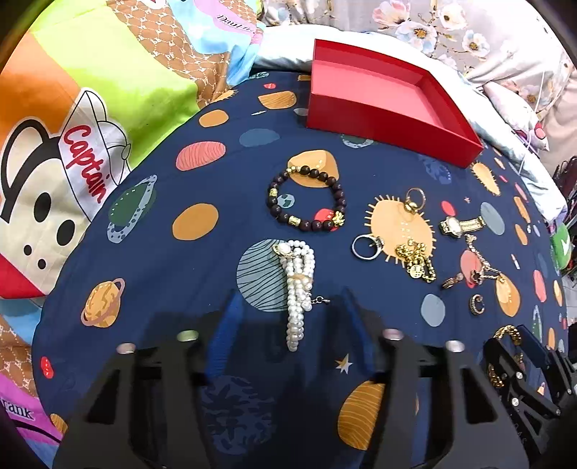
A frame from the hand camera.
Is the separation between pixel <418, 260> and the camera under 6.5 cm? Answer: No
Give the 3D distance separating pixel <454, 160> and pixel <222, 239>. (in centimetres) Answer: Around 30.0 cm
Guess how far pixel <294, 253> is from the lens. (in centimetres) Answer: Around 13.7 cm
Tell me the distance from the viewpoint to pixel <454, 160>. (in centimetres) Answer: Around 22.7 cm
